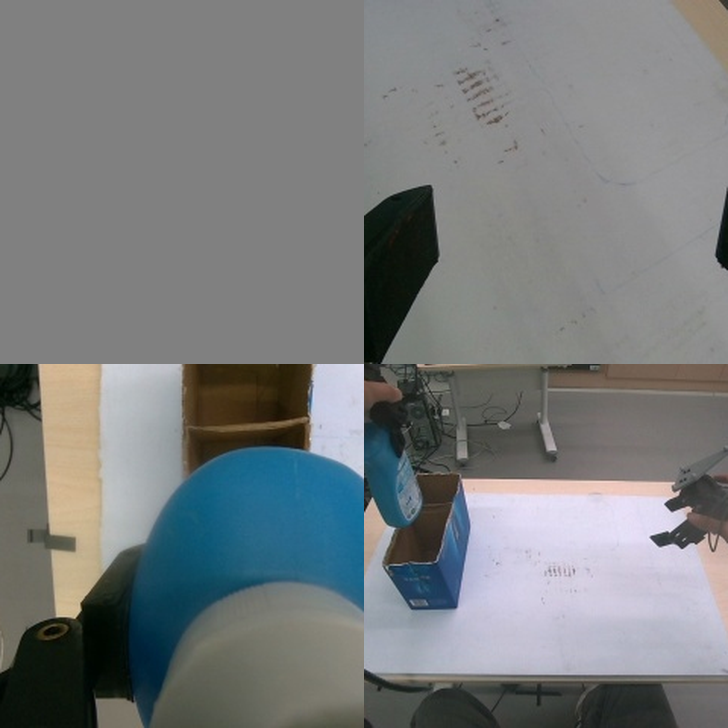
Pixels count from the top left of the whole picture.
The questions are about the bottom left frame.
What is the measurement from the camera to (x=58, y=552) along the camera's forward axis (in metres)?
0.499

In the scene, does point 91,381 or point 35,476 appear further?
point 35,476

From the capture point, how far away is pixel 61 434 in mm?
461

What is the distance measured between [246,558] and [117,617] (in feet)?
0.125

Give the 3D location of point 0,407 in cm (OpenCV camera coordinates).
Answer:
(-59.6, -45.9, 114.0)

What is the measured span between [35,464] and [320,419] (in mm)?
1030

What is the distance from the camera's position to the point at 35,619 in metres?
1.276

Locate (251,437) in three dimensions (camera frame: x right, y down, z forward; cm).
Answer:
(5.9, -9.2, 27.7)

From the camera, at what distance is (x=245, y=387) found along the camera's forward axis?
0.397m

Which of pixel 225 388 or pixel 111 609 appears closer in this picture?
pixel 111 609

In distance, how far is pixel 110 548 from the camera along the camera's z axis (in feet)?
1.555

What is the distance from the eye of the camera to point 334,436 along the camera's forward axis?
1.297ft

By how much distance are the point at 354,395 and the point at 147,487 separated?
0.930 feet

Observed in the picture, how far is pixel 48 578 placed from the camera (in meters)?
1.240

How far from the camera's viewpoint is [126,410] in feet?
1.418

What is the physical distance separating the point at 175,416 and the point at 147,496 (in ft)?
0.359

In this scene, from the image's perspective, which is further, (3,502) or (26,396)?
(3,502)
